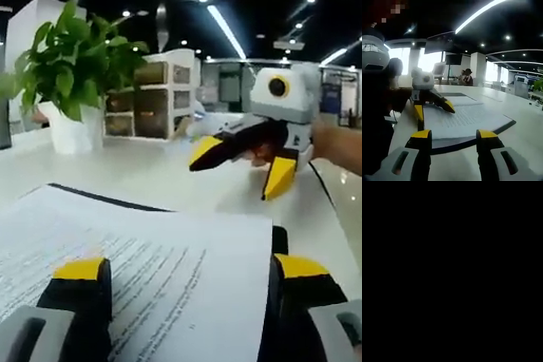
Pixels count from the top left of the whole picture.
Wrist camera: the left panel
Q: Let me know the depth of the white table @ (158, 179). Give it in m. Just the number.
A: 0.325
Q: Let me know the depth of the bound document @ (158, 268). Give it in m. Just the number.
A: 0.147
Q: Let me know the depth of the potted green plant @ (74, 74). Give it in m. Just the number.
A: 0.348
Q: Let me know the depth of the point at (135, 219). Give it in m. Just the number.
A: 0.213
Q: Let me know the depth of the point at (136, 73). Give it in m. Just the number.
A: 0.517
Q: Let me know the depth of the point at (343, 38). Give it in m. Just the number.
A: 3.330
